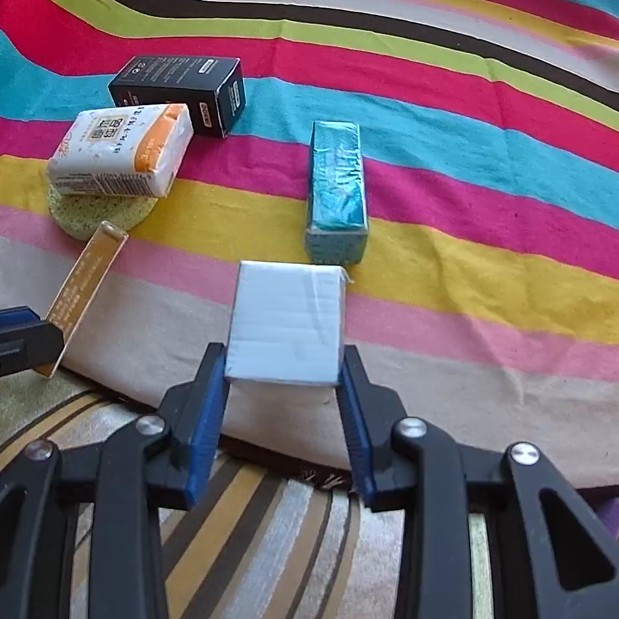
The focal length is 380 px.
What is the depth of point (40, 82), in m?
0.288
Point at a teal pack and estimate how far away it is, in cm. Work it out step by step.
Position in the image: (335, 190)
Opposite edges: (309, 192), (365, 195)
Apparent size = sqrt((365 - 309)^2 + (195 - 192)^2) = 56 px
Real size: about 2.5 cm
Depth = focal length * real size / apparent size = 380 * 2.5 / 56 = 17.0 cm
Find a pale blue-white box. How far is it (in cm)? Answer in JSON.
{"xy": [288, 327], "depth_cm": 11.4}
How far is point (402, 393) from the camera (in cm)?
15.5
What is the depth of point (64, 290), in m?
0.154
